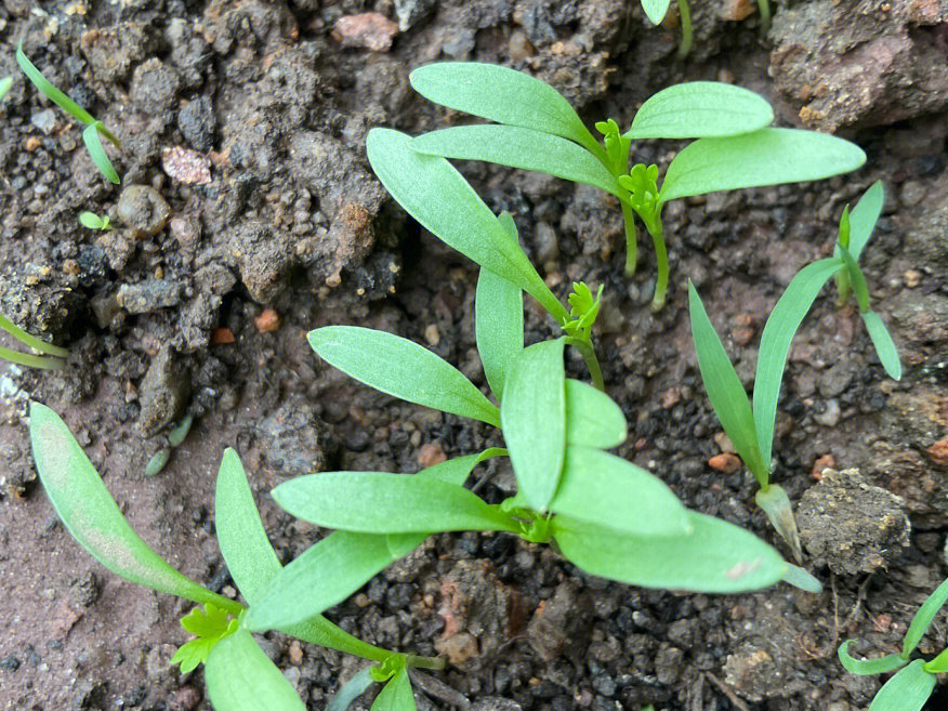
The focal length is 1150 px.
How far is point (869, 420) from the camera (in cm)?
11.0
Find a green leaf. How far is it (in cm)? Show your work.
Position in the image: (387, 502)
Edge pixels: (271, 494), (516, 526)
Size in the image = sqrt((516 - 271)^2 + (526 - 494)^2) = 247 px
True size ≈ 1.9 cm
Distance from the camera = focal length * true size / size in the image = 1150 * 1.9 / 247 = 8.8 cm
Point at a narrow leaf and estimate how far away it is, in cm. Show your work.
Position in the image: (673, 556)
Edge pixels: (556, 542), (785, 566)
Size in the image = sqrt((785 - 556)^2 + (566 - 542)^2) = 230 px
True size ≈ 1.6 cm
Distance from the camera = focal length * true size / size in the image = 1150 * 1.6 / 230 = 8.0 cm
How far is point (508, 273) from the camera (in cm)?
10.0
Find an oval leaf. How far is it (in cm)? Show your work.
Position in the image: (400, 370)
Edge pixels: (307, 333), (497, 410)
Size in the image = sqrt((497 - 307)^2 + (410 - 333)^2) = 205 px
True size ≈ 1.7 cm
Distance from the camera = focal length * true size / size in the image = 1150 * 1.7 / 205 = 9.5 cm
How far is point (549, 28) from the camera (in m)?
0.117
